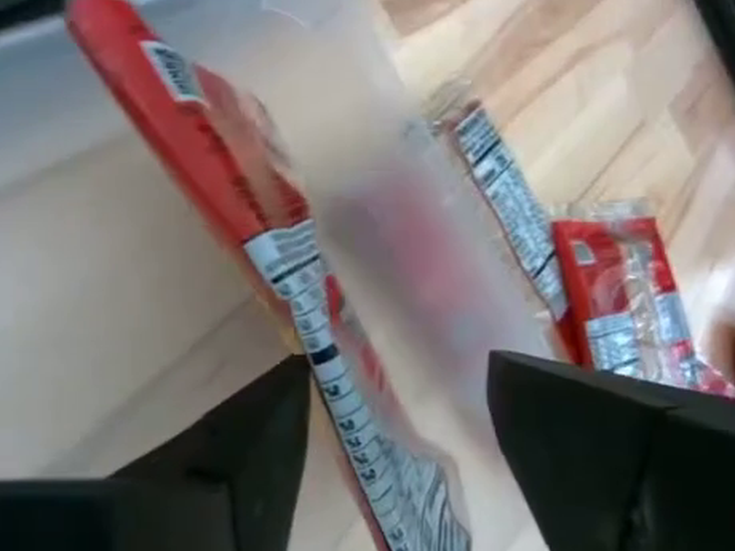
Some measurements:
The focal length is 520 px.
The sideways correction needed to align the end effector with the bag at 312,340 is 0.017 meters to the left.
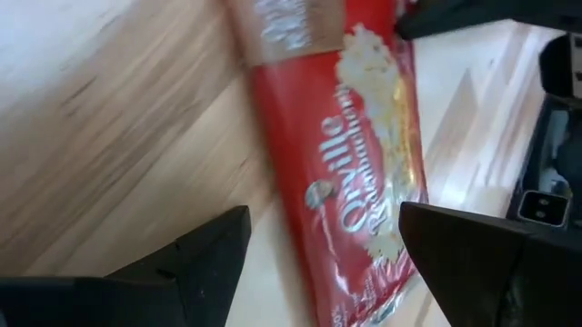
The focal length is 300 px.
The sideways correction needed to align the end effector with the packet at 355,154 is 0.016 meters to the right.
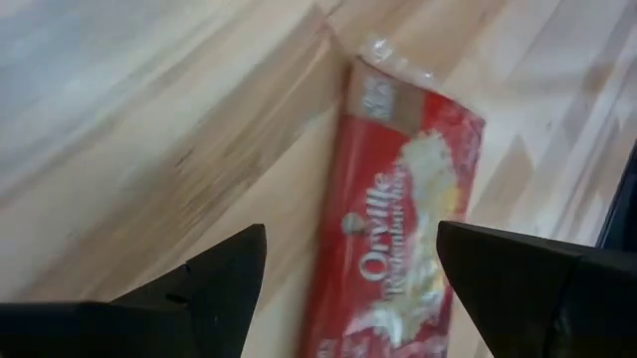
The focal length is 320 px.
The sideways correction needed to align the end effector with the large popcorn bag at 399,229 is 0.029 meters to the right.
